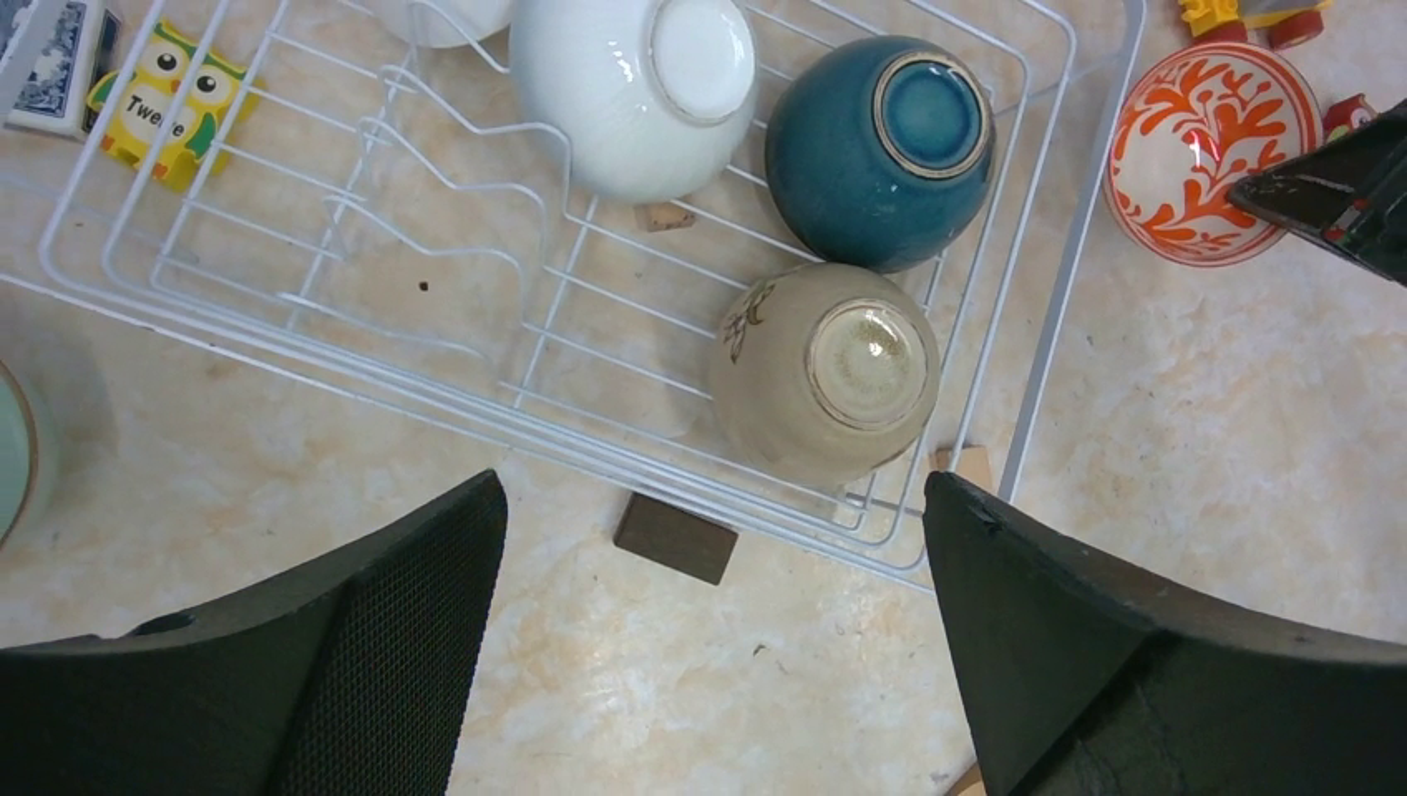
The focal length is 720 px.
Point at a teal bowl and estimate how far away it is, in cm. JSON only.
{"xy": [881, 136], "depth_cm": 32.6}
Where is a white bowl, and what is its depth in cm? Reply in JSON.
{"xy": [632, 67], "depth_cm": 28.4}
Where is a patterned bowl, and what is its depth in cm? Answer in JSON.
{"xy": [1218, 116], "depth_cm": 40.0}
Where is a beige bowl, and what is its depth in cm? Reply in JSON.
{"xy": [823, 368], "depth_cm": 31.7}
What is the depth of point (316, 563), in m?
0.095
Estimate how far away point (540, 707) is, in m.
0.368
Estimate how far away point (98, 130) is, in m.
0.280
